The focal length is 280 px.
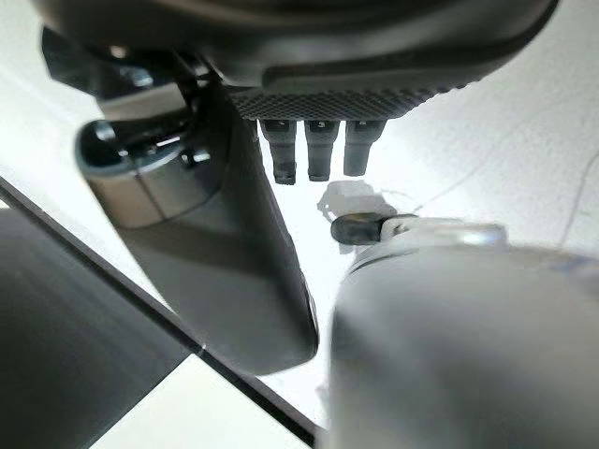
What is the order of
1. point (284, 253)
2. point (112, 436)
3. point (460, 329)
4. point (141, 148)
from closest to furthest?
1. point (141, 148)
2. point (284, 253)
3. point (460, 329)
4. point (112, 436)

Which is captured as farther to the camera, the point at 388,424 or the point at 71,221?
the point at 71,221

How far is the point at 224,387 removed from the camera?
635 millimetres

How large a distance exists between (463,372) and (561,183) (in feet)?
2.079

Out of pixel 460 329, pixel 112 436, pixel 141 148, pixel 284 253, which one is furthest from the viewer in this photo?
pixel 112 436

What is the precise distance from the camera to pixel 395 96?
68 mm

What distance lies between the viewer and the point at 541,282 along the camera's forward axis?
110 millimetres

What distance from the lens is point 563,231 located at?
1.767 ft

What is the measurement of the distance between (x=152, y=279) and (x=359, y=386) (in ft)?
0.264

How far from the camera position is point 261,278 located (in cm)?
6.9

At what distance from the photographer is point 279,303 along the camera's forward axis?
0.247 ft

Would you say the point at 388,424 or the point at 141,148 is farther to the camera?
the point at 388,424

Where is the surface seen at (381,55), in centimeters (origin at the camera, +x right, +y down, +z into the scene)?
(1.4, -3.1, 4.9)

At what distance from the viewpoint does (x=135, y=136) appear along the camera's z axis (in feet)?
0.149

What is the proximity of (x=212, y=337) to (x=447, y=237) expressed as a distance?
158mm

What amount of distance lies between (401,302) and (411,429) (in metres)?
0.049

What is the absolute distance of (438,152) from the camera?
540 millimetres

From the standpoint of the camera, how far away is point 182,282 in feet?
0.215

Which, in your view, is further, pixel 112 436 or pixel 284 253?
pixel 112 436

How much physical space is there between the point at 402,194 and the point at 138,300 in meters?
0.592

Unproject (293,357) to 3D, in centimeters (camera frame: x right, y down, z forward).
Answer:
(-0.2, 4.2, 9.5)

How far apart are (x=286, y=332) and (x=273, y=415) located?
2.197ft

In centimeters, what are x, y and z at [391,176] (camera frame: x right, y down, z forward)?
(18.3, -11.5, 56.0)
